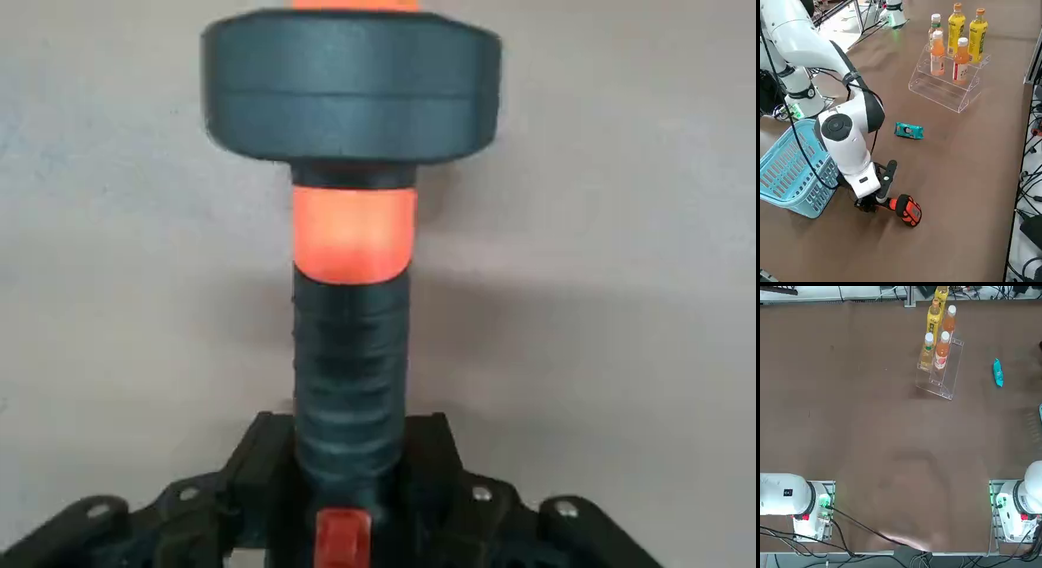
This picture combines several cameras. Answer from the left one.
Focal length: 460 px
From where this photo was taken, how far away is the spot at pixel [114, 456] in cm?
19.1 cm
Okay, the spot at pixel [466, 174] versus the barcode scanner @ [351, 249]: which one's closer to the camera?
The barcode scanner @ [351, 249]
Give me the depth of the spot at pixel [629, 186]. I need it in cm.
17.5 cm
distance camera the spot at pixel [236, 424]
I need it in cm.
18.9 cm
